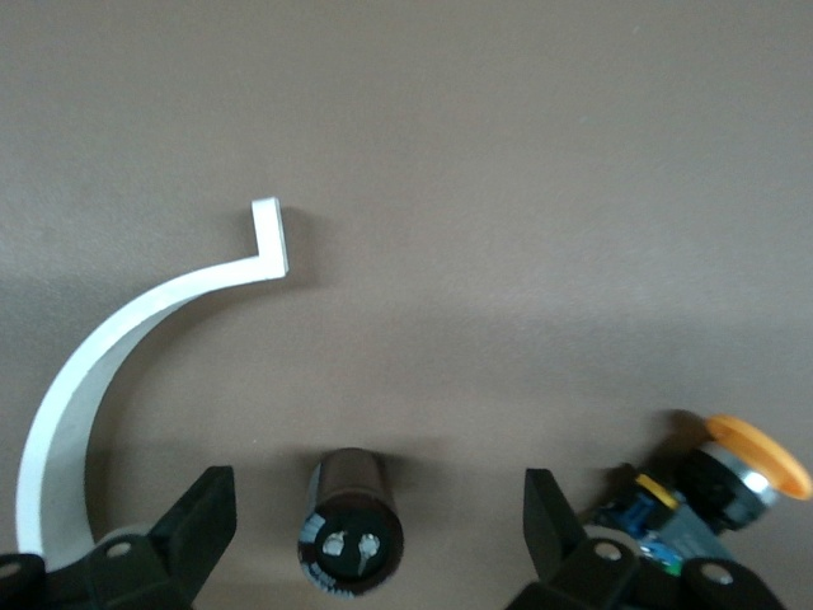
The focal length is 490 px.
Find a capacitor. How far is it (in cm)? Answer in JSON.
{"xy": [349, 524], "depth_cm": 13.2}
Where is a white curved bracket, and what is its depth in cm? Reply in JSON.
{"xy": [122, 345], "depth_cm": 15.1}
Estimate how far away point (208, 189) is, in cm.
17.2
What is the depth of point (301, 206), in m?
0.176
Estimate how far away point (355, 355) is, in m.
0.178
